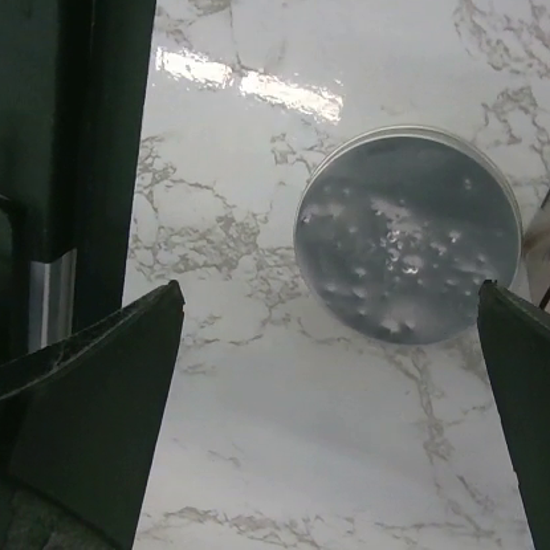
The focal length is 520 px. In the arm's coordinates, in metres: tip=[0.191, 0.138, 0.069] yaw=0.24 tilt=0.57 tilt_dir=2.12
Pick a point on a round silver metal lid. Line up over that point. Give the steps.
Round silver metal lid: at (410, 219)
Where the gripper would land: (357, 244)
Gap right in the image ≈ 0.020 m
Gap up in the image ≈ 0.012 m
Image right, in the arm's axes = (cos(yaw), sin(yaw)) = (cos(0.24), sin(0.24)) = (0.971, 0.238)
Image up, in the arm's axes = (-sin(yaw), cos(yaw)) = (-0.238, 0.971)
Move = gap right × image right + gap up × image up = 0.020 × (0.971, 0.238) + 0.012 × (-0.238, 0.971) = (0.017, 0.016) m
Goal = tip + move = (0.191, 0.138) + (0.017, 0.016) = (0.208, 0.154) m
Length of the move = √(0.017² + 0.016²) = 0.023 m
Lined up before moving (within 0.02 m)? 0.023 ≥ 0.02, so no
